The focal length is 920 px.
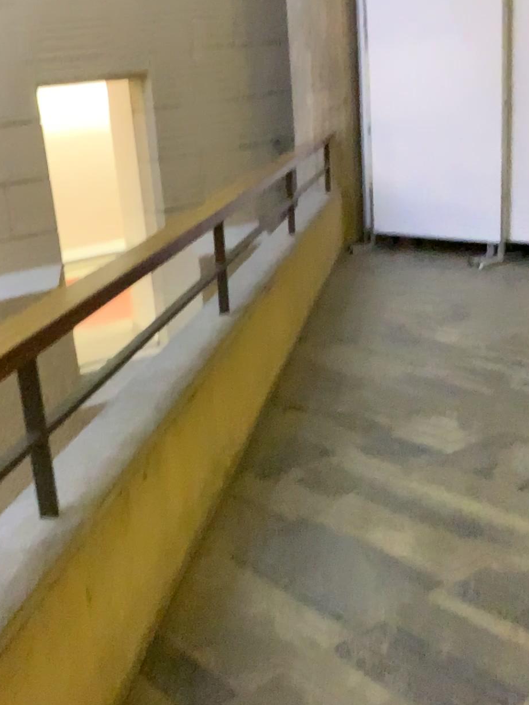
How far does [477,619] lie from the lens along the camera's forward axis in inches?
93.2

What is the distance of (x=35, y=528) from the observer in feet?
6.45

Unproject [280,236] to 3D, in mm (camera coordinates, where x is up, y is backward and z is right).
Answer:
(591, -4740, 77)

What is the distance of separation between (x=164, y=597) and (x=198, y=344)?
108cm

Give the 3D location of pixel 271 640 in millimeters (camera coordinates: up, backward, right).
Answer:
(-742, -2336, 18)

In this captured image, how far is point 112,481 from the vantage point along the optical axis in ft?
7.14

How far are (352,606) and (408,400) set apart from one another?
5.50 ft

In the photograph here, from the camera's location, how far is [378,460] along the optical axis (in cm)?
342

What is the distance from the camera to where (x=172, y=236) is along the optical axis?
2.97 meters

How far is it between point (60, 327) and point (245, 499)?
1.36 metres

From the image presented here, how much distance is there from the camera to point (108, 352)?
2.99m

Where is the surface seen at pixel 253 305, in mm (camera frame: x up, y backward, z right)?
(202, -3969, -45)

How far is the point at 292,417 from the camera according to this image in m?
3.92

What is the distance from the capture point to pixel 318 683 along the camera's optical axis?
7.07 ft

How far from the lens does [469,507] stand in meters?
2.99
